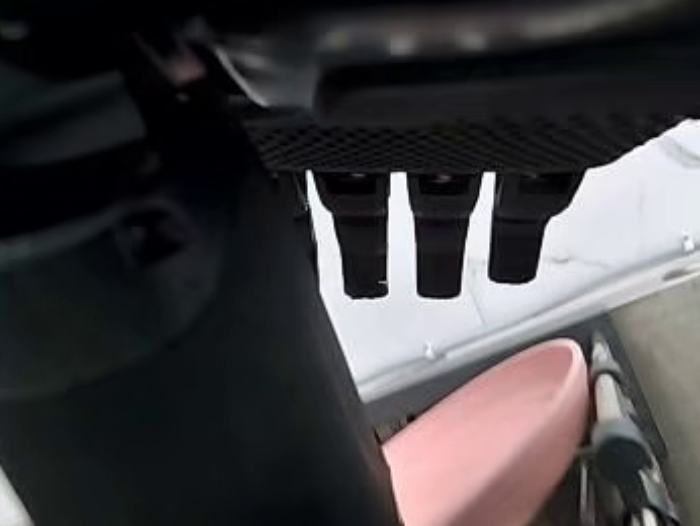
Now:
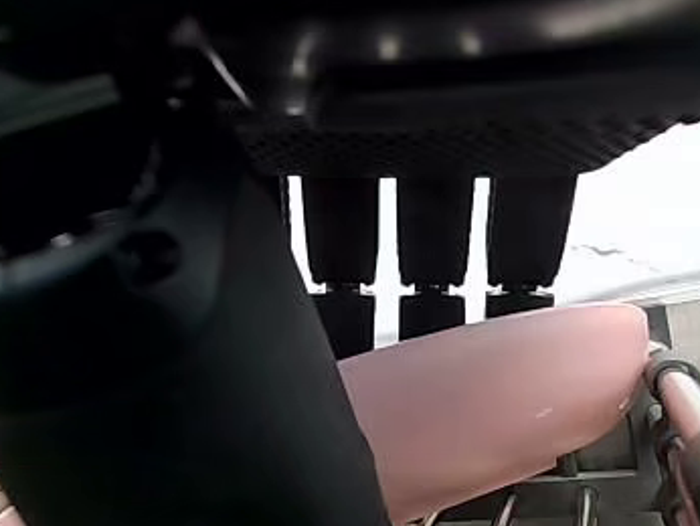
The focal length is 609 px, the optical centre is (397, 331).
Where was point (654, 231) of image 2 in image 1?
[604, 243]
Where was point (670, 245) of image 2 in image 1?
[620, 251]
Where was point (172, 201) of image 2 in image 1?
on the gripper
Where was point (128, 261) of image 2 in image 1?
on the gripper
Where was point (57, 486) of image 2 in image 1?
on the gripper
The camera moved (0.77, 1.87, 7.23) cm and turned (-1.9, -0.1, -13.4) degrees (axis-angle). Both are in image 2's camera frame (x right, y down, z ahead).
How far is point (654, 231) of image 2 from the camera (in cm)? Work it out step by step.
Same point in image 1: (604, 243)
Lens distortion: small
Without the rotation = (604, 243) rotated by (1.9, 0.1, 13.4) degrees = (623, 273)
Disparity in y = 273 - 231 = 42 px
Pixels from centre = 273 - 331 = -58 px
Depth = (focal length * move down - pixels from centre * move ahead) / disparity = (609 * 1.87 - (-58) * 7.23) / 42 = (1138.83 - (-419.34)) / 42 = 1558.17 / 42 = 37.1 cm
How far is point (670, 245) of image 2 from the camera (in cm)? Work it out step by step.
Same point in image 1: (620, 251)
Lens distortion: small
Without the rotation = (620, 251) rotated by (1.9, 0.1, 13.4) degrees = (637, 285)
Disparity in y = 285 - 245 = 40 px
Pixels from centre = 285 - 331 = -46 px
Depth = (focal length * move down - pixels from centre * move ahead) / disparity = (609 * 1.87 - (-46) * 7.23) / 40 = (1138.83 - (-332.58)) / 40 = 1471.41 / 40 = 36.8 cm
